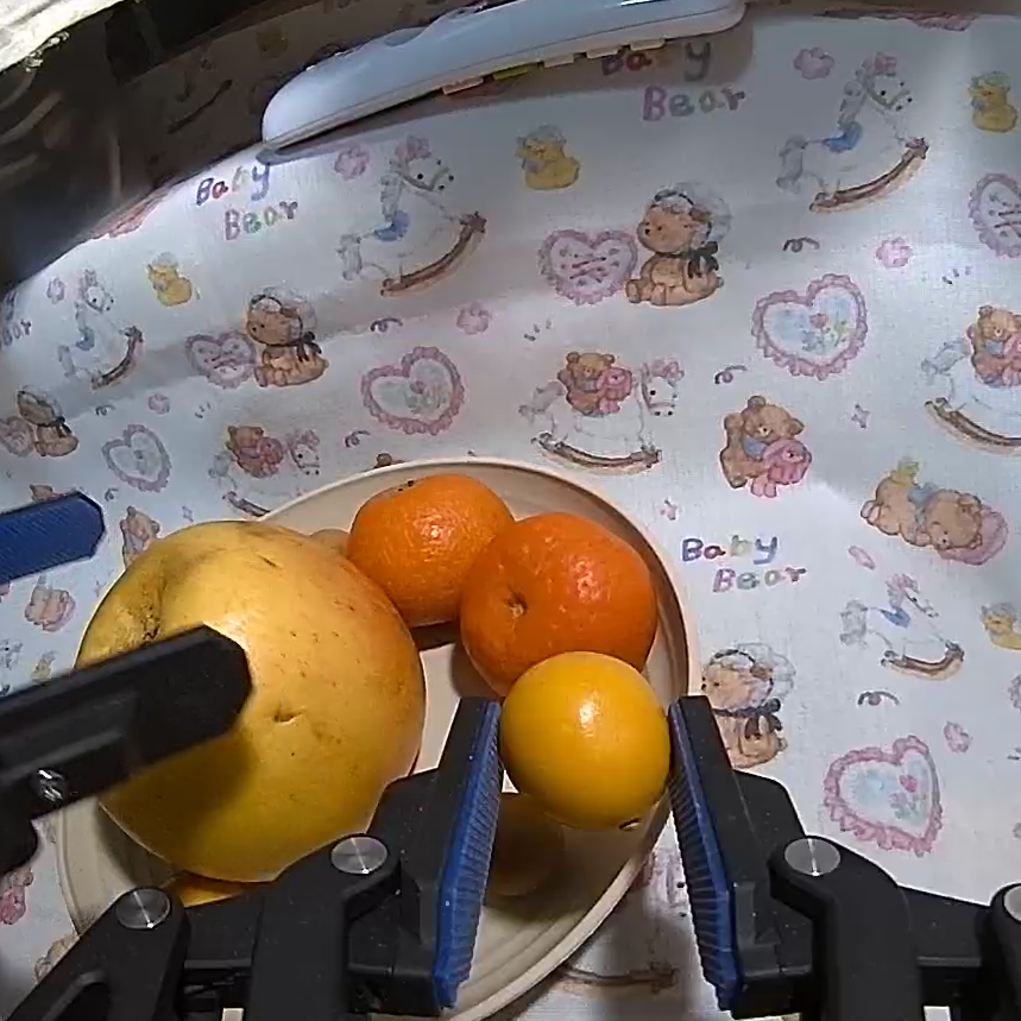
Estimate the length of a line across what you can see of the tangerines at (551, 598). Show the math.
True size ≈ 4.9 cm
Opposite edges: (458, 616), (652, 579)
Apparent size = √((652 - 458)² + (616 - 579)²) = 197 px
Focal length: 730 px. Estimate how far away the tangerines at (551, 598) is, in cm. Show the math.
Depth = focal length · true size / apparent size = 730 · 4.9 / 197 = 18.2 cm
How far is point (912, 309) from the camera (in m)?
0.20
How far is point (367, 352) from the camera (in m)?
0.23
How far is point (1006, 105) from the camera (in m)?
0.16
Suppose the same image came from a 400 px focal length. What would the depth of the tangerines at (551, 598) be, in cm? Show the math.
Depth = focal length · true size / apparent size = 400 · 4.9 / 197 = 9.9 cm
